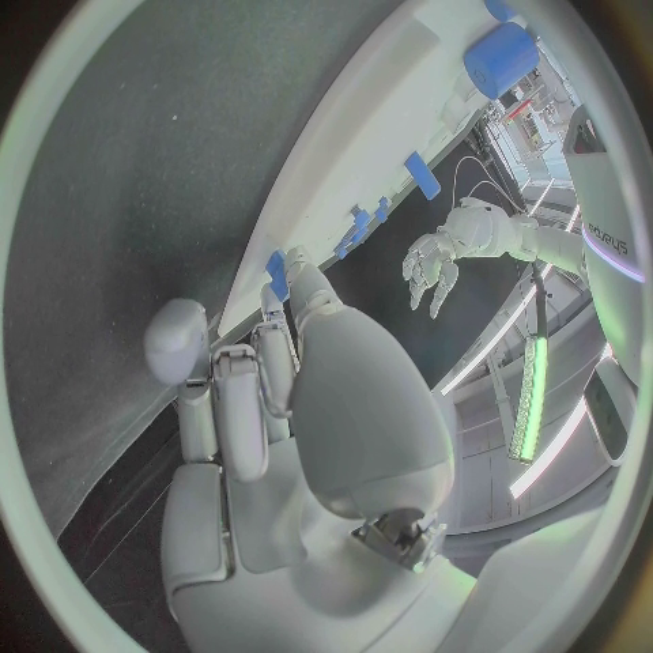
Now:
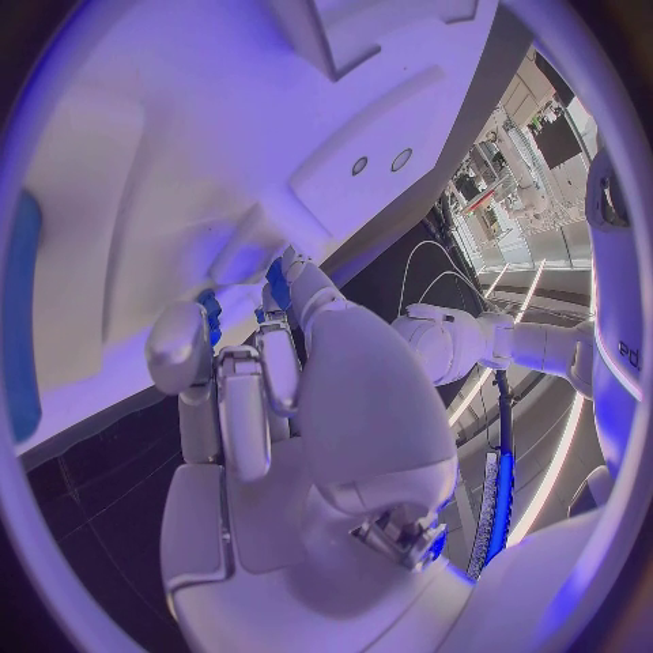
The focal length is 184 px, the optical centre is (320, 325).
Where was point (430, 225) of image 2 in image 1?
[470, 142]
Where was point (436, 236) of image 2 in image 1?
[475, 152]
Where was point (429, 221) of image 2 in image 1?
[469, 139]
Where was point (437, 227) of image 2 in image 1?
[476, 144]
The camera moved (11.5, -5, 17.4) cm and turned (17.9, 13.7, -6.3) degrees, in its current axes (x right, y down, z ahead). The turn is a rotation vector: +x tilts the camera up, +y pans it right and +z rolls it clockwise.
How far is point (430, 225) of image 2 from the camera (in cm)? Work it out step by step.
In image 1: (470, 142)
Lens distortion: too large to triangulate
Depth by eye ≈ 56.6 cm
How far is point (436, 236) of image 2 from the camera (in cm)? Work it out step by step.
In image 1: (475, 152)
Lens distortion: too large to triangulate
Depth by eye ≈ 57.2 cm
